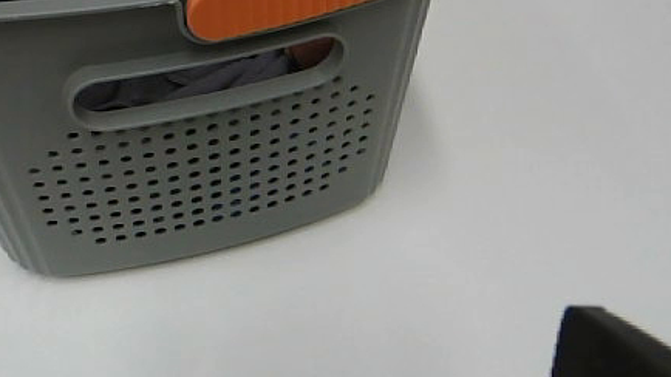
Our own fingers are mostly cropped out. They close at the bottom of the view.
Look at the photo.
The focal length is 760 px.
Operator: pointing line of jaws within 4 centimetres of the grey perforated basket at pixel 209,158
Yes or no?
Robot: no
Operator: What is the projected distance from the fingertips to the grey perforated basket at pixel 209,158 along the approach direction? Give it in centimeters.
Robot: 24
